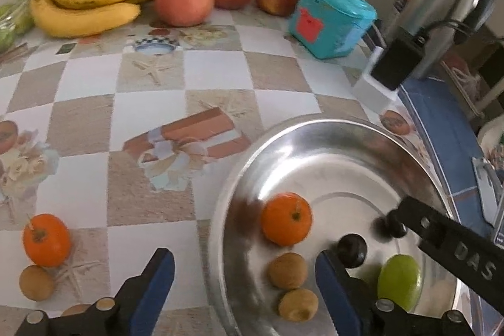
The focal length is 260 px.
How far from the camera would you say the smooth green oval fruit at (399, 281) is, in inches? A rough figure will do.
About 6 inches.
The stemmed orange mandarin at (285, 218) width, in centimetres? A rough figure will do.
About 4 centimetres.
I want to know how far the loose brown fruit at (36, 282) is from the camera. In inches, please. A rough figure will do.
About 5 inches.
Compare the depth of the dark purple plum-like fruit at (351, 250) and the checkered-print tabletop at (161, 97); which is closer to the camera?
The dark purple plum-like fruit.
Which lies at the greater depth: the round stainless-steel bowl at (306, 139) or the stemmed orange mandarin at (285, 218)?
The round stainless-steel bowl.
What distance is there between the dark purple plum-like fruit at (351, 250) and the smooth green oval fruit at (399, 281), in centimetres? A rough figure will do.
About 5 centimetres.
